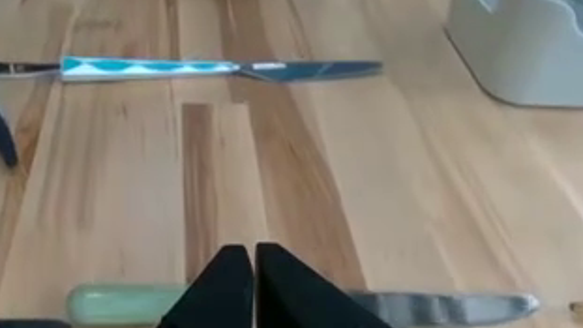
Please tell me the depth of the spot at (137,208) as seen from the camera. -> 12.6 inches
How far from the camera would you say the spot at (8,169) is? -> 12.9 inches
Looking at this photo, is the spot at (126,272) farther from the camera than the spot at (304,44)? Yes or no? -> no
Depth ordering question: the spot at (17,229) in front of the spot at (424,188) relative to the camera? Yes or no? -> yes
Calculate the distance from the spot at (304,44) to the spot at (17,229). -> 10.6 inches
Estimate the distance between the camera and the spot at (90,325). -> 10.3 inches
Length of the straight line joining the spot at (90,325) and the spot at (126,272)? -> 1.3 inches
